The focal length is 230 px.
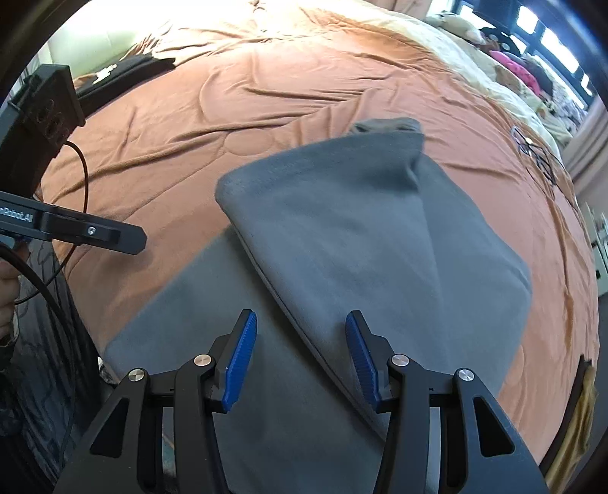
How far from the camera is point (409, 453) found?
4.4 cm

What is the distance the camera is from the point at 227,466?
0.109 m

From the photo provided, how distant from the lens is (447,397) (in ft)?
0.231

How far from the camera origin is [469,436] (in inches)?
1.85

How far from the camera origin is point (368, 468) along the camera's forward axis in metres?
0.112

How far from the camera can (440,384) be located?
0.074 metres

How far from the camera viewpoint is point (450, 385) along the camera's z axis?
0.241 feet

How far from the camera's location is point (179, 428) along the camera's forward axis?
5.1 centimetres

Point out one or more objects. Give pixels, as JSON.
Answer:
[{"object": "grey fleece garment", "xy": [380, 235]}, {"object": "yellowish cloth", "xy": [581, 410]}, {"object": "orange bedspread", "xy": [304, 94]}, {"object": "dark garment", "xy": [125, 72]}]
